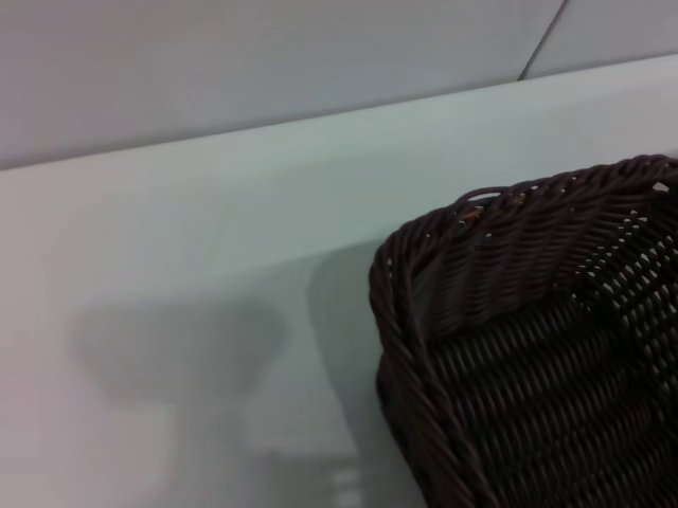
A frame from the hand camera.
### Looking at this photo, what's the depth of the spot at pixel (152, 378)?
37.6 cm

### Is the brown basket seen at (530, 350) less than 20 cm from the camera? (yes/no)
no

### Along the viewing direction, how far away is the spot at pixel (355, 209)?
45.3 cm

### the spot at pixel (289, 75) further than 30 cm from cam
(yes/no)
yes

